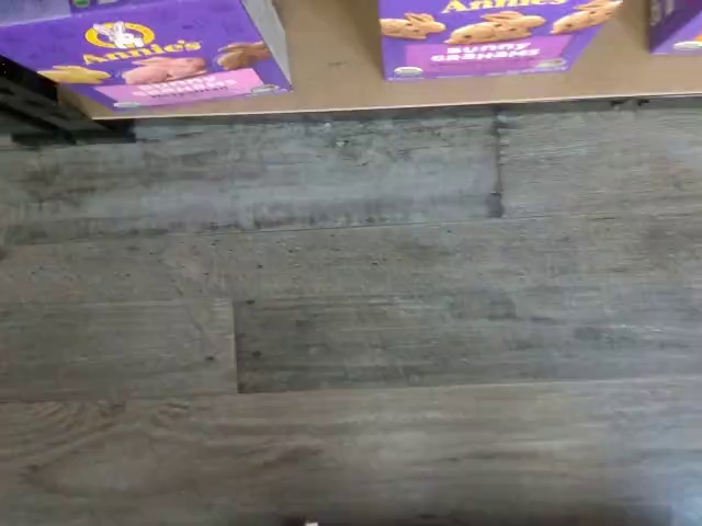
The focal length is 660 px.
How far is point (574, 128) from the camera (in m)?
0.569
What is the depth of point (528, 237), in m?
0.570
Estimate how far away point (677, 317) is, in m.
0.562
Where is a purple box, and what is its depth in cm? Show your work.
Location: (434, 38)
Opposite edges: (383, 39), (590, 39)
Span in the image = 590 - 383 = 207 px
True span: about 13.6 cm
Distance = focal length * true span / span in the image = 660 * 13.6 / 207 = 43.4 cm
